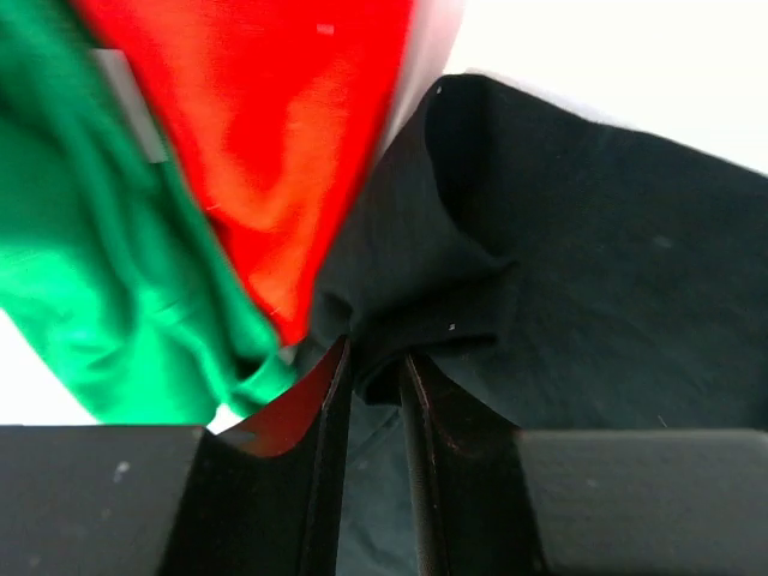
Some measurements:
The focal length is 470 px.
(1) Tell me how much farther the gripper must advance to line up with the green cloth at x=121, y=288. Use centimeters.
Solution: Something like 0.6 centimeters.
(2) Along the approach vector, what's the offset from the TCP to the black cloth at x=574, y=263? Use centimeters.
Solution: 0.9 centimeters ahead.
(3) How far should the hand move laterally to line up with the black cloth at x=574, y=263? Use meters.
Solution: Roughly 0.057 meters right for the black cloth at x=574, y=263.
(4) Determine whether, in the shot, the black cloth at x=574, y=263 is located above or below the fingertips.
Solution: In the shot, the black cloth at x=574, y=263 is above the fingertips.
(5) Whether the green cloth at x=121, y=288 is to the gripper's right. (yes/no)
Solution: no
